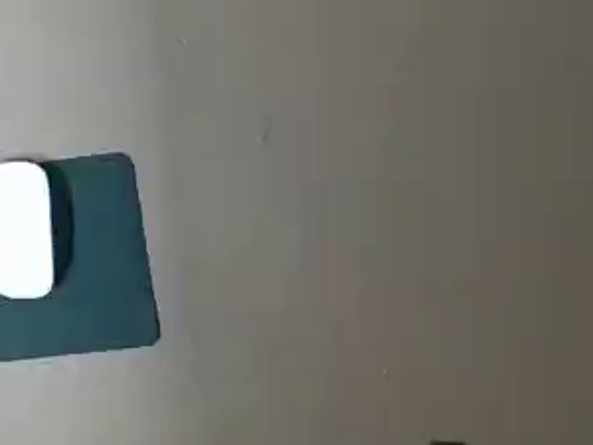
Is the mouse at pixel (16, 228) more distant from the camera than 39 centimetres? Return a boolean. True
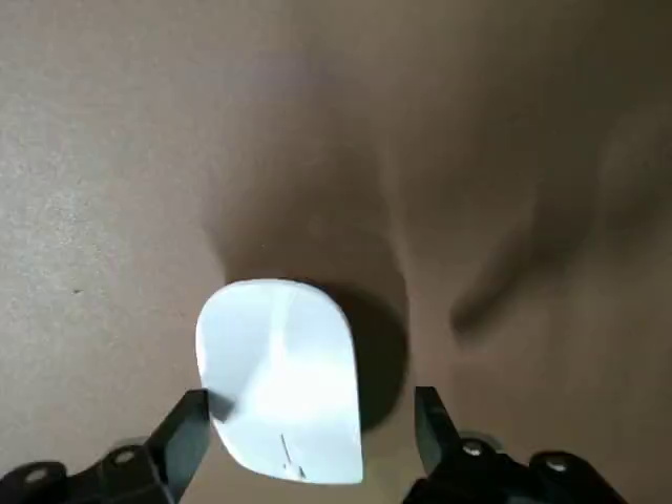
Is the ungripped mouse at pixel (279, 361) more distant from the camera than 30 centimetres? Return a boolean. False
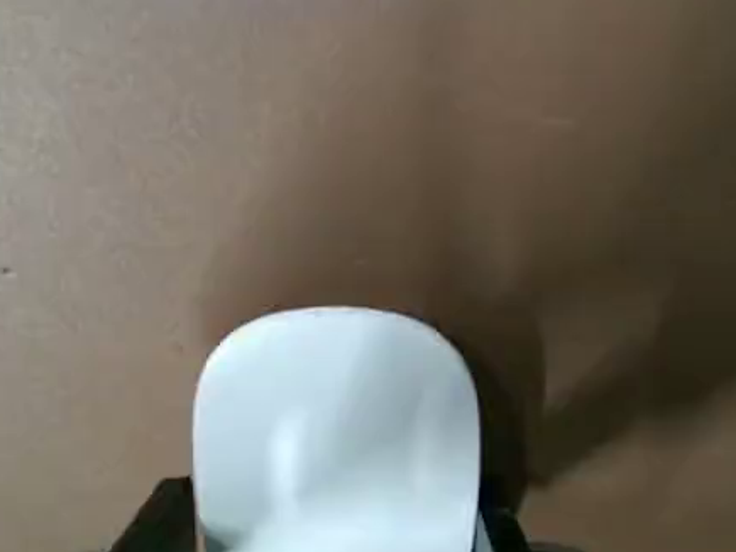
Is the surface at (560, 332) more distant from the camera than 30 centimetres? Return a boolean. False
